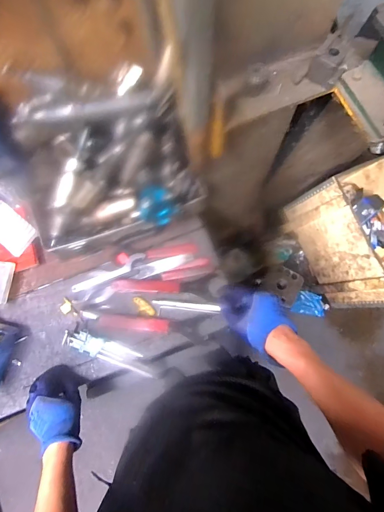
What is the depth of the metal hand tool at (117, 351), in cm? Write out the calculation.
Edges: (64, 335), (161, 371)
Actual size across the view ≈ 23.1 cm
Size in pixels = sqrt((161 - 64)^2 + (371 - 335)^2) = 103 px
Focal length ≈ 290 px
Depth = focal length * actual size / size in pixels = 290 * 23.1 / 103 = 65.0 cm
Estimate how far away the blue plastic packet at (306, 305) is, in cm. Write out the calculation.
Edges: (295, 299), (327, 309)
Actual size across the view ≈ 16.8 cm
Size in pixels = sqrt((327 - 295)^2 + (309 - 299)^2) = 34 px
Depth = focal length * actual size / size in pixels = 290 * 16.8 / 34 = 143.3 cm
